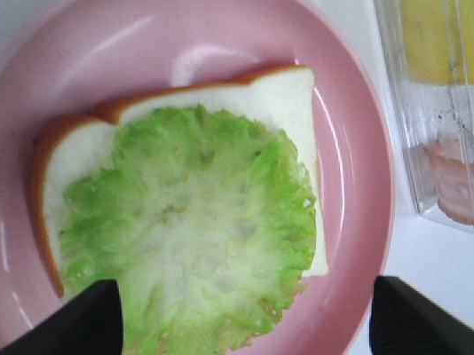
Given the bread slice at (74, 148) and the plate at (90, 52), the object more distant from the gripper's fingertips is the plate.
Horizontal side of the fingertips where the orange crust at (109, 111) appears: left
Toward the plate at (90, 52), the orange crust at (109, 111) must move in the image in this vertical direction: up.
